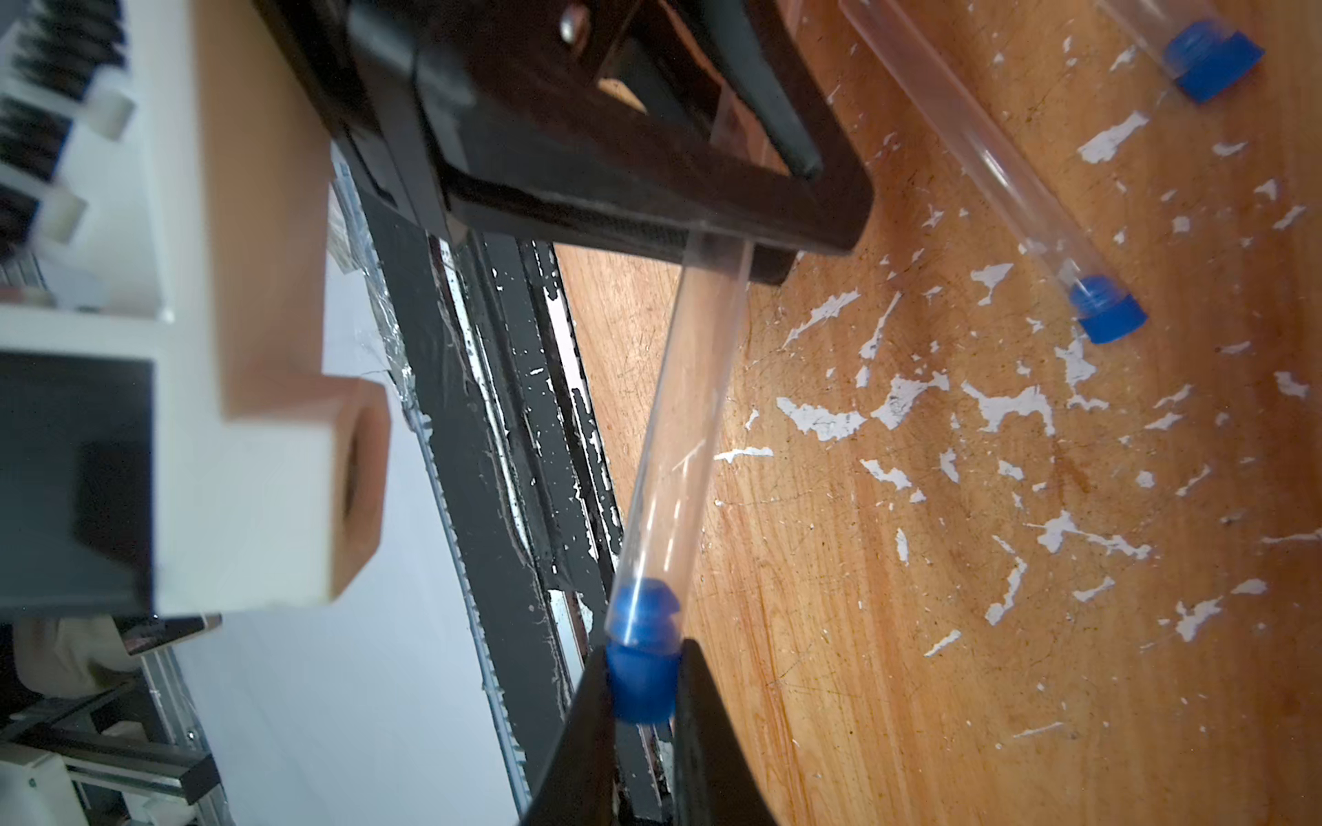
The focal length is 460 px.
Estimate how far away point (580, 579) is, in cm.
27.9
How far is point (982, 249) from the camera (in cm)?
18.5
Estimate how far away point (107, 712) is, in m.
0.53
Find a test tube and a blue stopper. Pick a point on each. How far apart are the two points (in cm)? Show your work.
Test tube: pixel (1108, 314), depth: about 16.4 cm
Blue stopper: pixel (640, 663), depth: about 8.4 cm
Offset across the image: about 18.1 cm
Depth offset = 16.4 - 8.4 = 8.0 cm
Distance = sqrt(offset across the image^2 + depth offset^2) = sqrt(18.1^2 + 8.0^2) = 19.8 cm
